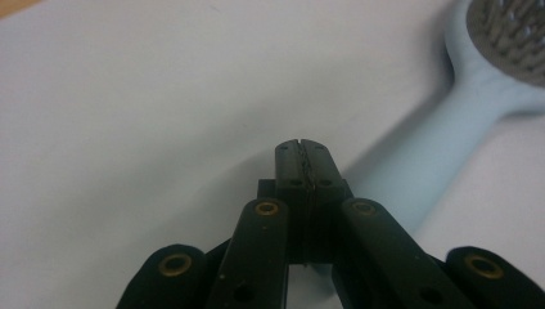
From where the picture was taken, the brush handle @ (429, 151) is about 10.5 cm away.
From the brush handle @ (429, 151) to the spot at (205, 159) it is 9.4 cm.
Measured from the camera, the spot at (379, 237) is 6.2 cm away.
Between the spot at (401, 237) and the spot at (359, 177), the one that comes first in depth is the spot at (401, 237).
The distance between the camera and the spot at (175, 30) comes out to 15.6 cm.
